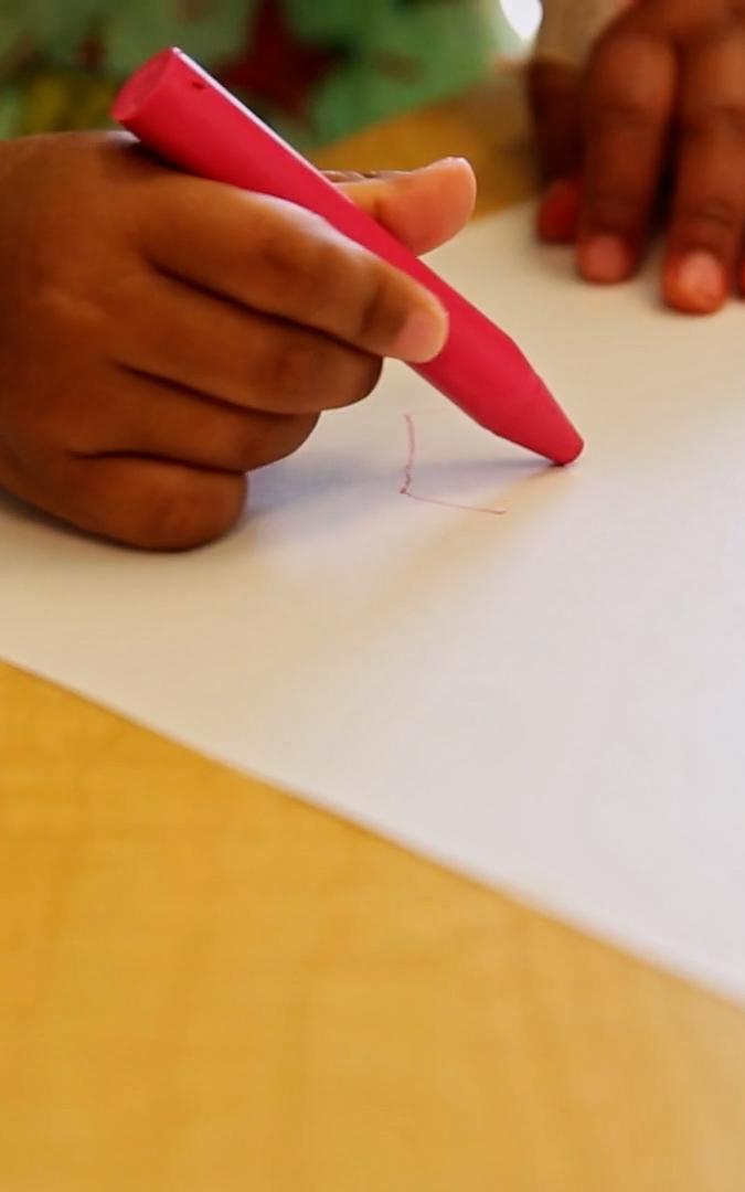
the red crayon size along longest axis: 3.7 inches
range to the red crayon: 12.6 inches
